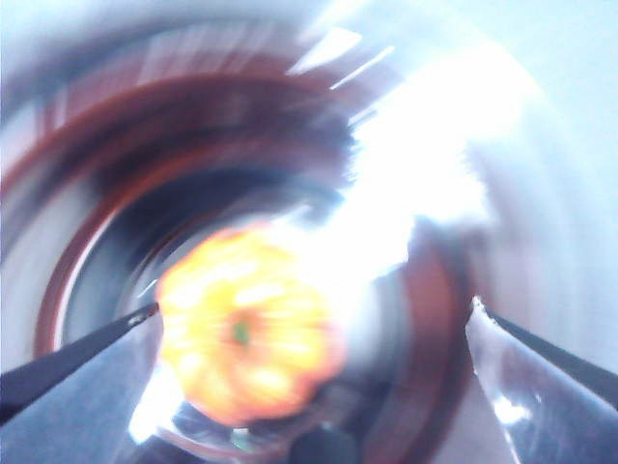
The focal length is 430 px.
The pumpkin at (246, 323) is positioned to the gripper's left.
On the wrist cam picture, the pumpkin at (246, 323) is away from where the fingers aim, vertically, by 2.2 centimetres down.
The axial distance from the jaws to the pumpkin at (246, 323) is 2.9 centimetres.
